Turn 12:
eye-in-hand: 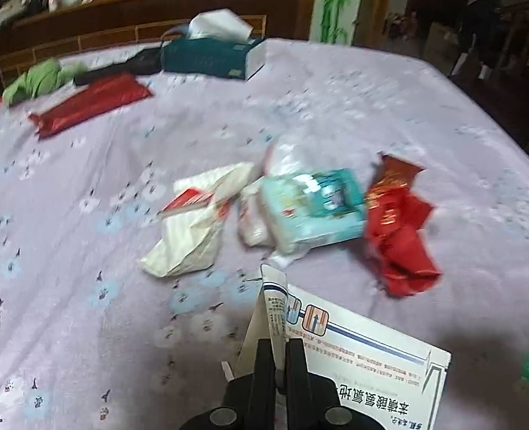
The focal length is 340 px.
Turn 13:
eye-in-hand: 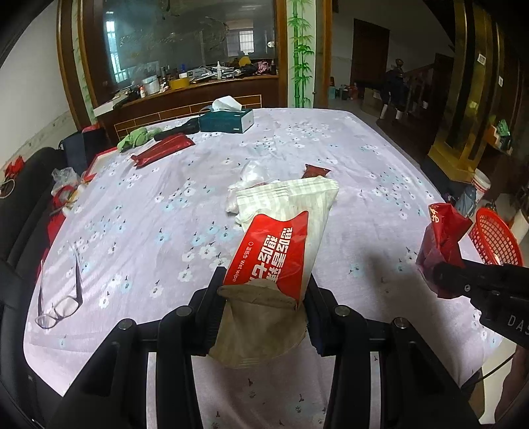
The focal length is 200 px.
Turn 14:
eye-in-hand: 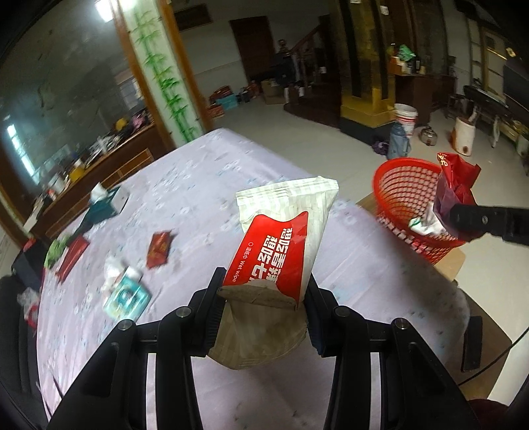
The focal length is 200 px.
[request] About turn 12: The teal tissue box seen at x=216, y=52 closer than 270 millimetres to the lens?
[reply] No.
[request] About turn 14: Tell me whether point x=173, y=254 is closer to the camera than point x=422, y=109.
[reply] Yes.
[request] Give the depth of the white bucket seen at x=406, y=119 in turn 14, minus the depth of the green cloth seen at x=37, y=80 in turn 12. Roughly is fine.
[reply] 1158 millimetres.
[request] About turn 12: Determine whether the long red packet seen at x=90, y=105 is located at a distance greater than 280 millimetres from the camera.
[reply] Yes.
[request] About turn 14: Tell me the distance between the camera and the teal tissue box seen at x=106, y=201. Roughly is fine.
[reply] ~462 millimetres.
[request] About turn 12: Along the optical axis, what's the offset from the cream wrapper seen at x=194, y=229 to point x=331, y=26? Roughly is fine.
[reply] ~924 millimetres.
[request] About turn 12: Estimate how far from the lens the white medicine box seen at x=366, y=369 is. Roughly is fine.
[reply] ~135 millimetres.
